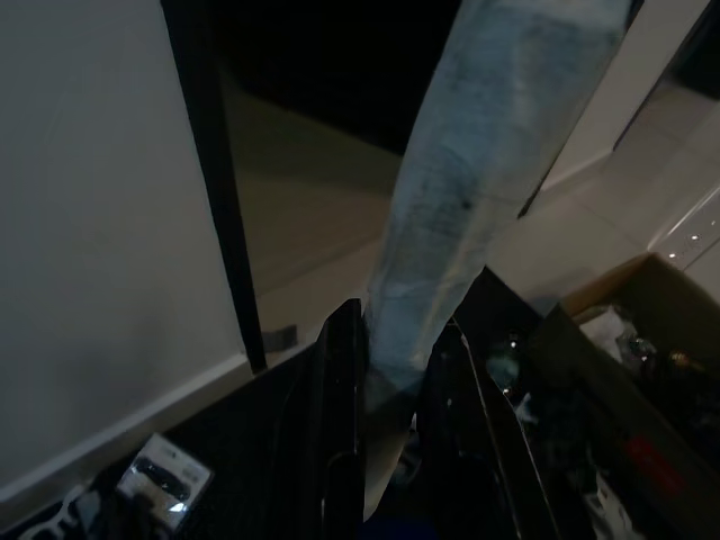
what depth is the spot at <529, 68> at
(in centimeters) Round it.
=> 8 cm
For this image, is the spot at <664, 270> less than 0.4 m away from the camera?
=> no
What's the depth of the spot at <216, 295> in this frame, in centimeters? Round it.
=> 65 cm
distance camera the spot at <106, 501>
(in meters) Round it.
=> 0.70 m
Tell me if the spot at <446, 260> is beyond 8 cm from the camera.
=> no
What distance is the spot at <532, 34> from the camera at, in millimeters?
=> 77 mm
